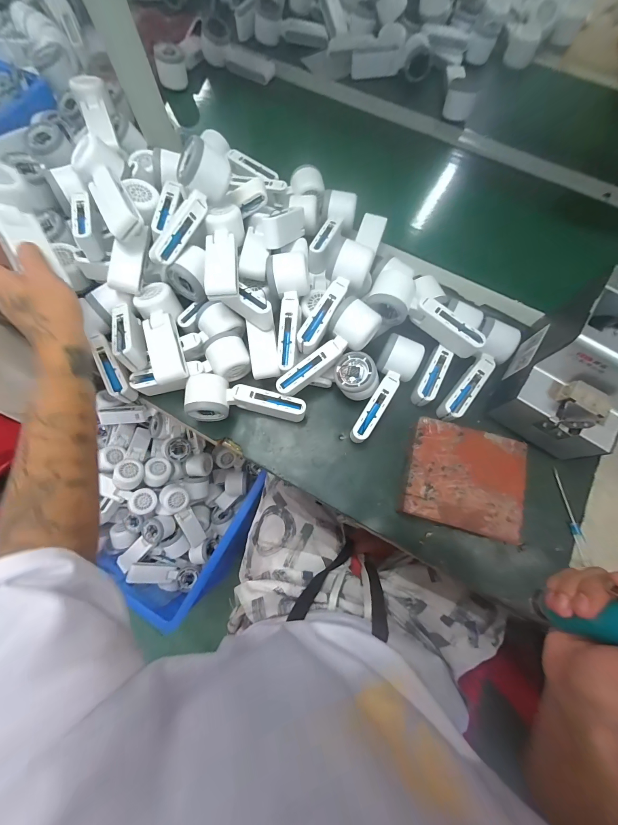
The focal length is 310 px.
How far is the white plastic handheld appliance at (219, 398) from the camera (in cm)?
44.0
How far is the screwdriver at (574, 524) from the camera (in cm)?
42.3
